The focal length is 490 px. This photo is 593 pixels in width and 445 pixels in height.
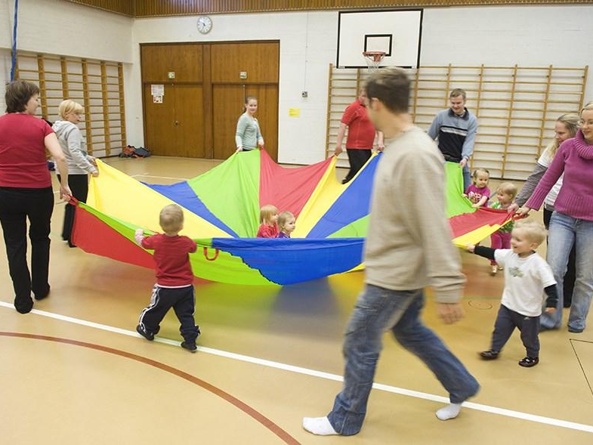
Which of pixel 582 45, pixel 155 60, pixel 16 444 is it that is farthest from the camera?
pixel 155 60

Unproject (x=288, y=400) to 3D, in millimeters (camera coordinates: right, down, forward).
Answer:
(-36, 781, 2148)

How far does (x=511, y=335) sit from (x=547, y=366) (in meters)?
0.36

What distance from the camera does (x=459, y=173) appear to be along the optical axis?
4002mm

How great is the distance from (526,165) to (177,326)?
8.07 metres

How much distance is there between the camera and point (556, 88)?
8.46 metres

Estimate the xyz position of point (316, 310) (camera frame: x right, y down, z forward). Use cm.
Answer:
(13, 56, 311)

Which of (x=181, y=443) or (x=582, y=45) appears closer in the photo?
(x=181, y=443)

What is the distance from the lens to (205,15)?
10359mm

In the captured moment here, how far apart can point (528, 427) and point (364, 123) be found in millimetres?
3686

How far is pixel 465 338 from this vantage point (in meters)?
2.76

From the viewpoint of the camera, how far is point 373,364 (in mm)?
1745

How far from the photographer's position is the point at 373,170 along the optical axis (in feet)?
13.7

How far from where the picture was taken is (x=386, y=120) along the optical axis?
1568mm

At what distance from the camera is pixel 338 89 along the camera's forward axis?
9764 millimetres

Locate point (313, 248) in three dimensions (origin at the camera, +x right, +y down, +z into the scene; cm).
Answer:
(9, 14, 260)

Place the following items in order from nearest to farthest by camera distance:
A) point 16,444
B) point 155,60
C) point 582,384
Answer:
point 16,444, point 582,384, point 155,60

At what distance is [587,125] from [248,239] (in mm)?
1871

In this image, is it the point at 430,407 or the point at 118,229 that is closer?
the point at 430,407

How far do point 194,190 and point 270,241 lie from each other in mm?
1850

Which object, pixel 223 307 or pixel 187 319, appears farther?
pixel 223 307

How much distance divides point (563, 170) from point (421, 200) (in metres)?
1.73

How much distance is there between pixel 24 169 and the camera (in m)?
2.81
